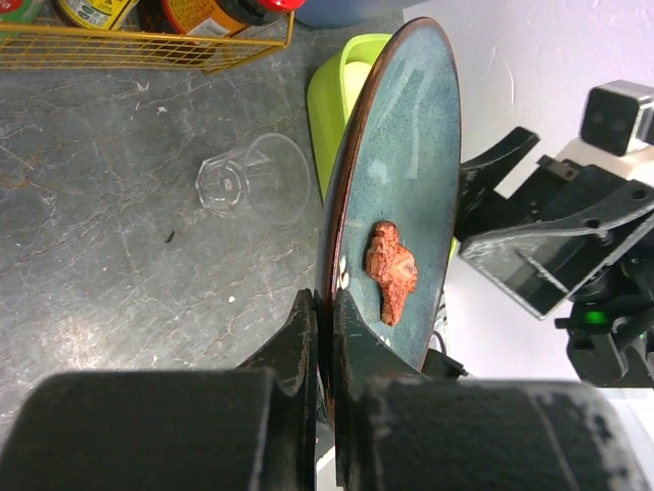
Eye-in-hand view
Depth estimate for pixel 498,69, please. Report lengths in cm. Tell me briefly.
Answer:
Approximately 68.2 centimeters.
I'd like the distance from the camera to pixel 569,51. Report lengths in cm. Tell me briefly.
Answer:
It's 61.5 centimeters away.
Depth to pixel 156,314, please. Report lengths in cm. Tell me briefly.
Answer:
Depth: 37.4 centimeters.
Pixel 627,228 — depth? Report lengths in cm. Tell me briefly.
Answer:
I'd estimate 23.9 centimeters.
